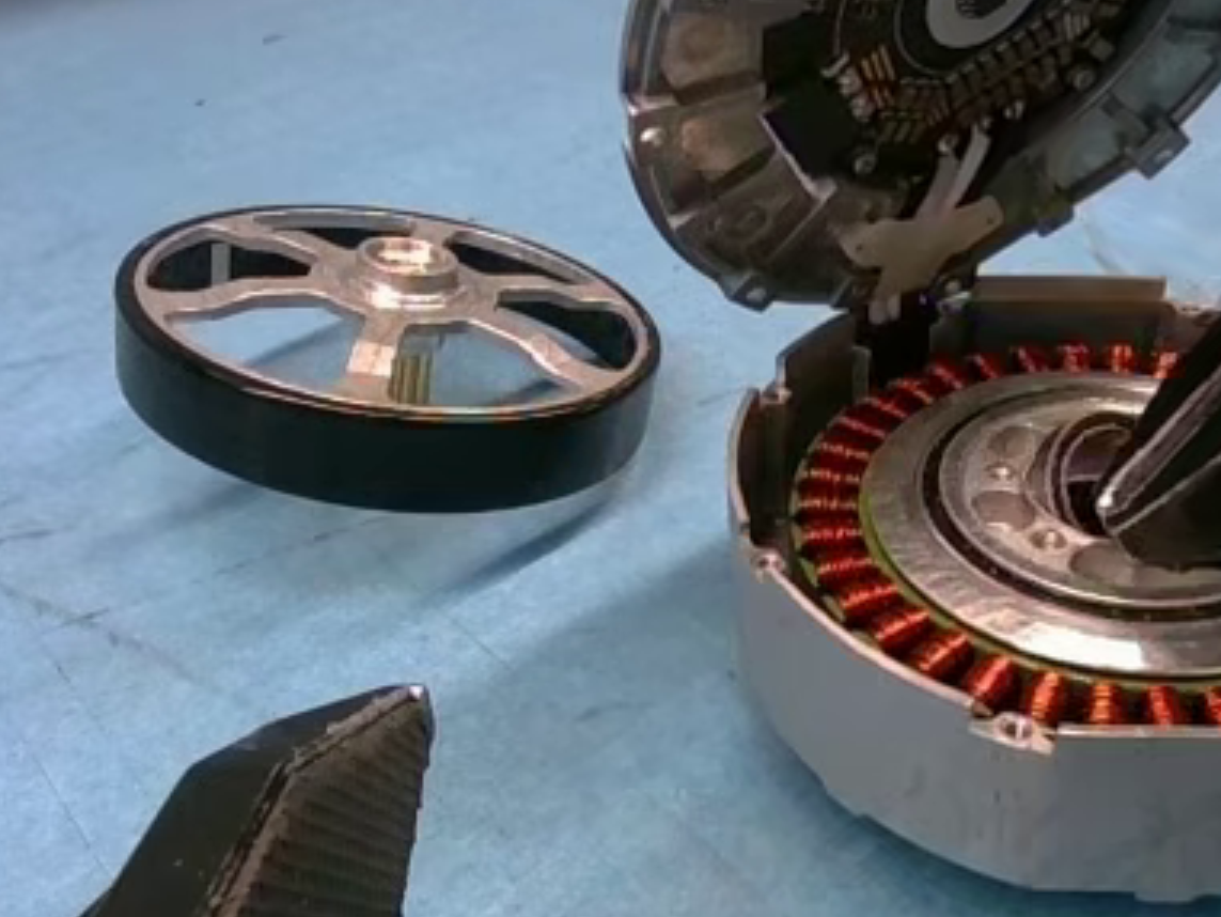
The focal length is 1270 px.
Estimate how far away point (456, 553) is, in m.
0.187
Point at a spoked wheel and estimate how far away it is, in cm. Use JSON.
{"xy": [398, 421], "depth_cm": 17.2}
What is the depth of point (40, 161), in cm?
29.2
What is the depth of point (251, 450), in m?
0.172
